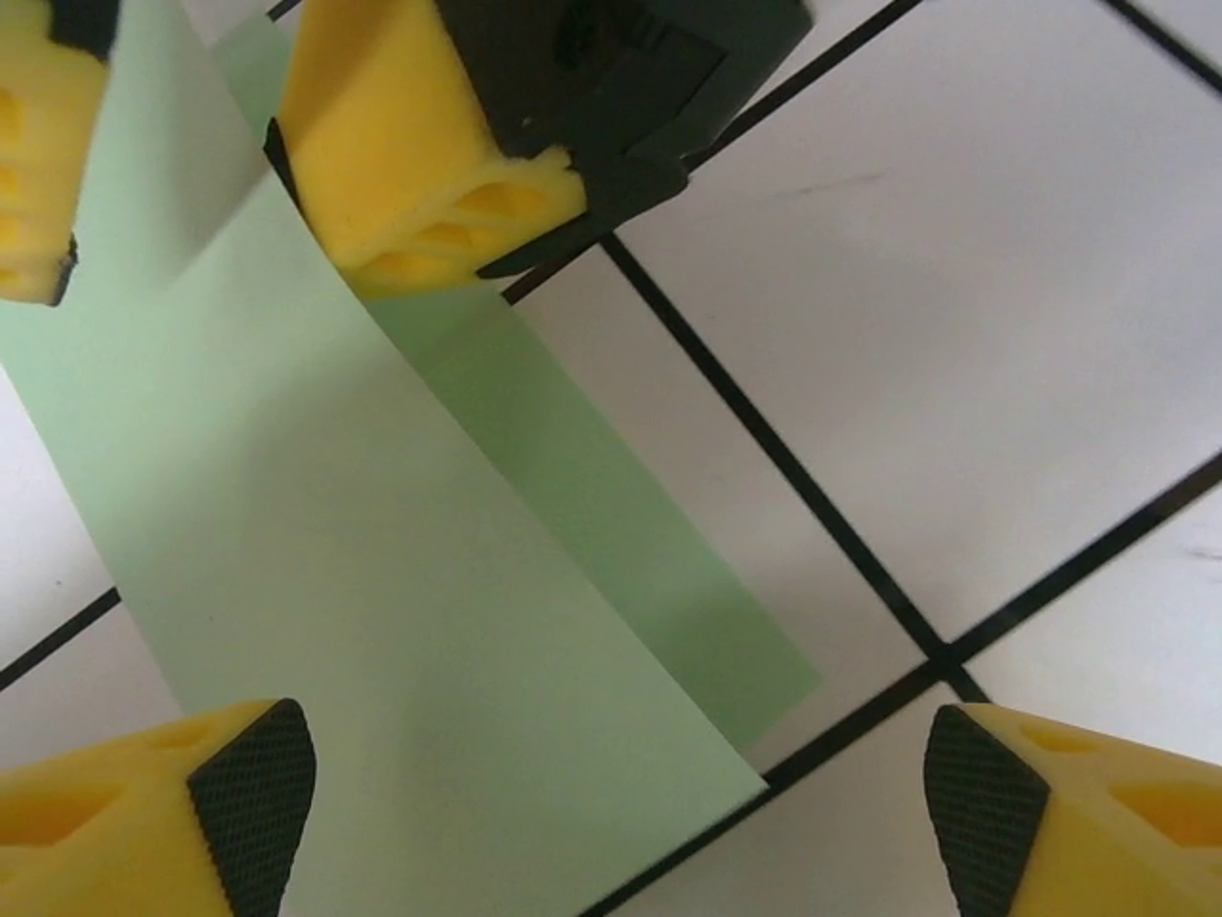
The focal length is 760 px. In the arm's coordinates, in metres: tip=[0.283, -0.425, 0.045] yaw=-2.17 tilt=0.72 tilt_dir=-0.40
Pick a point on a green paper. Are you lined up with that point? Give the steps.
Green paper: at (308, 535)
Spot straight below the gripper: (653, 714)
Error right in the picture ≈ -0.068 m
Error up in the picture ≈ 0.032 m
Picture right, in the arm's axes = (cos(yaw), sin(yaw)) = (cos(-2.17), sin(-2.17)) = (-0.564, -0.826)
Picture up, in the arm's axes = (-sin(yaw), cos(yaw)) = (0.826, -0.564)
Move = error right × picture right + error up × picture up = -0.068 × (-0.564, -0.826) + 0.032 × (0.826, -0.564) = (0.065, 0.038) m
Goal = tip + move = (0.283, -0.425) + (0.065, 0.038) = (0.348, -0.387) m
Length of the move = √(0.065² + 0.038²) = 0.075 m
Lined up (within 0.02 m)? 0.075 ≥ 0.02, so no
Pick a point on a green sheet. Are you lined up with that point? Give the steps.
Green sheet: at (478, 354)
Spot straight below the gripper: (653, 714)
Error right in the picture ≈ -0.033 m
Error up in the picture ≈ 0.067 m
Picture right, in the arm's axes = (cos(yaw), sin(yaw)) = (cos(-2.17), sin(-2.17)) = (-0.564, -0.826)
Picture up, in the arm's axes = (-sin(yaw), cos(yaw)) = (0.826, -0.564)
Move = error right × picture right + error up × picture up = -0.033 × (-0.564, -0.826) + 0.067 × (0.826, -0.564) = (0.074, -0.011) m
Goal = tip + move = (0.283, -0.425) + (0.074, -0.011) = (0.357, -0.436) m
Length of the move = √(0.074² + (-0.011)²) = 0.075 m
Lined up (within 0.02 m)? 0.075 ≥ 0.02, so no
